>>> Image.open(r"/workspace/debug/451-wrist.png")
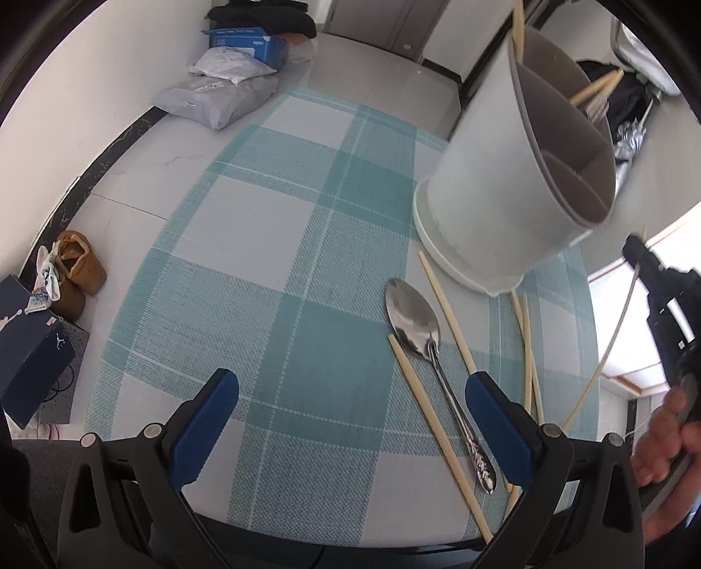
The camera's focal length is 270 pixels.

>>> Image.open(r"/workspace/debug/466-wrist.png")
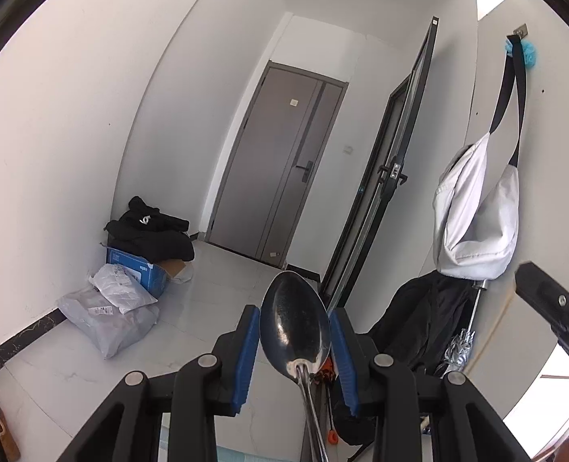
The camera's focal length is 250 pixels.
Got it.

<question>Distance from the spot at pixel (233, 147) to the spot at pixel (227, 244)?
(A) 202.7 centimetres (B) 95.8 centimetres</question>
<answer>B</answer>
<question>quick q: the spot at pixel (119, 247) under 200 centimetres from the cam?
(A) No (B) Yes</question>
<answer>B</answer>
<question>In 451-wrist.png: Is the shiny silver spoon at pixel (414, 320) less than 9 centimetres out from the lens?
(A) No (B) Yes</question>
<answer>A</answer>
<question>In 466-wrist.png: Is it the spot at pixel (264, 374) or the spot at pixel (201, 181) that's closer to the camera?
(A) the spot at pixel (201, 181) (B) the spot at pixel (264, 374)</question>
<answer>B</answer>
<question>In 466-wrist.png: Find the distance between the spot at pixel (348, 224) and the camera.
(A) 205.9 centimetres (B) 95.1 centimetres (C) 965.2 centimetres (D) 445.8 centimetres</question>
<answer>A</answer>
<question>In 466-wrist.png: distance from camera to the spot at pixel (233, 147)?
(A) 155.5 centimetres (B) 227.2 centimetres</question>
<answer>B</answer>
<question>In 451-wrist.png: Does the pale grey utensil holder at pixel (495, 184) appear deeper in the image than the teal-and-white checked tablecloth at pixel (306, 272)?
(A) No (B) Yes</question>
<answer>A</answer>
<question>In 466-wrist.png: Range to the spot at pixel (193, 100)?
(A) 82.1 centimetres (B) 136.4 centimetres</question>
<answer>B</answer>
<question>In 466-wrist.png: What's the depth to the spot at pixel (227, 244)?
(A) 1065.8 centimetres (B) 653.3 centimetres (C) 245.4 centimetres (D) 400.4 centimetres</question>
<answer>C</answer>
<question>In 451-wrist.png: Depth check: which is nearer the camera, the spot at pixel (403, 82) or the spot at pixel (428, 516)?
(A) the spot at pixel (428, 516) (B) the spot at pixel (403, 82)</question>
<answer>A</answer>
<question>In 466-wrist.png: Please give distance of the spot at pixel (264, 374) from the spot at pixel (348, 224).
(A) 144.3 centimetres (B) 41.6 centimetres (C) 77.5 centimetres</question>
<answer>A</answer>
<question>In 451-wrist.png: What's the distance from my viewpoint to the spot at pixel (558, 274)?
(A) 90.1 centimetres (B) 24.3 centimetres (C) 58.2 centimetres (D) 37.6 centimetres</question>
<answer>B</answer>
